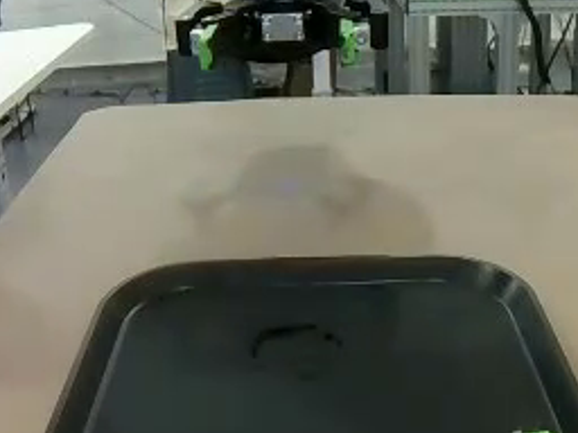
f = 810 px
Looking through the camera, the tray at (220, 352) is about 453mm away.
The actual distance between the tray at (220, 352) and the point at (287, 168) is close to 275mm.
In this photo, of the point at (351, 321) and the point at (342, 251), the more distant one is the point at (342, 251).
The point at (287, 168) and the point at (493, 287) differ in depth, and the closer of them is the point at (493, 287).
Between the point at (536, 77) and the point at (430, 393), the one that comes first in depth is the point at (430, 393).
